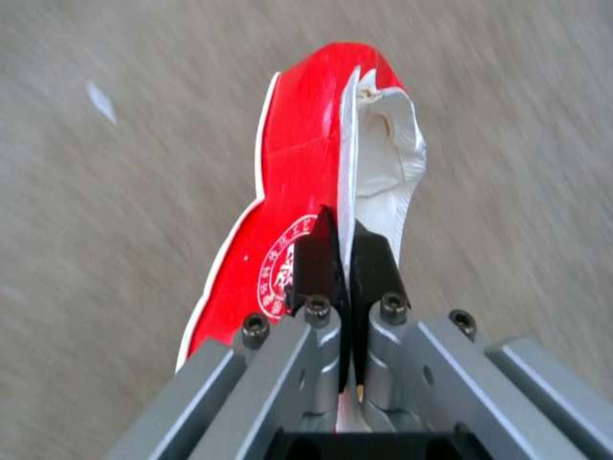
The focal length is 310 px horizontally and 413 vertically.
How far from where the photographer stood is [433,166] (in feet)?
0.93
